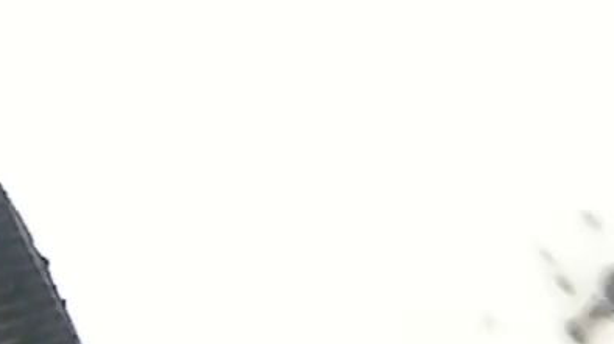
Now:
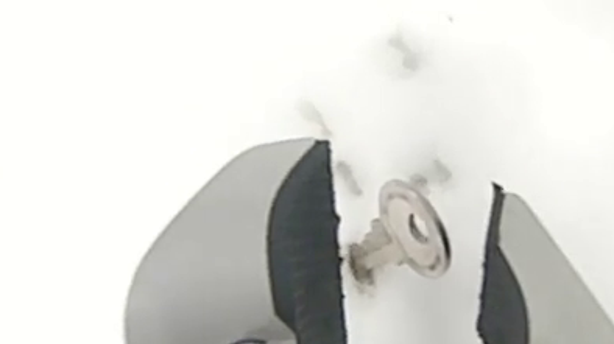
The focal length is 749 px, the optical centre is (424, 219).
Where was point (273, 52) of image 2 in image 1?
[516, 223]
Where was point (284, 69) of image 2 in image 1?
[524, 231]
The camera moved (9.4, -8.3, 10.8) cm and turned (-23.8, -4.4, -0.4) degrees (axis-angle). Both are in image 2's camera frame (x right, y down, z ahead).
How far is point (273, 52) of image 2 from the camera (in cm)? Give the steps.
Match in image 1: (516, 223)
Lens distortion: small
Corrected for the turn = (516, 223) rotated by (23.8, 4.4, 0.4) degrees = (588, -108)
Disparity in x = 588 - 273 = 315 px
Pixels from centre = 588 - 424 = 164 px
Depth = (focal length × move right - pixels from centre × move ahead) / disparity = (749 × 9.4 - 164 × 10.8) / 315 = (7040.6 - 1771.2) / 315 = 5269.4 / 315 = 16.7 cm
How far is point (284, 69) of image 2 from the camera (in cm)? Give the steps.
Match in image 1: (524, 231)
Lens distortion: small
Corrected for the turn = (524, 231) rotated by (23.8, 4.4, 0.4) degrees = (596, -98)
Disparity in x = 596 - 284 = 312 px
Pixels from centre = 596 - 424 = 172 px
Depth = (focal length × move right - pixels from centre × move ahead) / disparity = (749 × 9.4 - 172 × 10.8) / 312 = (7040.6 - 1857.6) / 312 = 5183 / 312 = 16.6 cm
